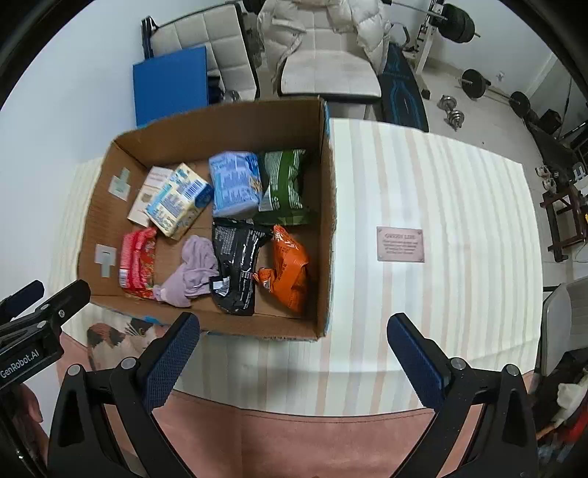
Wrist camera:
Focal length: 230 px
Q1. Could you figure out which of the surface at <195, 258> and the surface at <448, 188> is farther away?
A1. surface at <448, 188>

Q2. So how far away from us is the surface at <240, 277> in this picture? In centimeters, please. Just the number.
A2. 26.4

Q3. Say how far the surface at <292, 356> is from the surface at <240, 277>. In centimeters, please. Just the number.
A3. 12.3

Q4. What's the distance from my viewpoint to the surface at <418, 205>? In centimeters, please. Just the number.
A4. 29.8

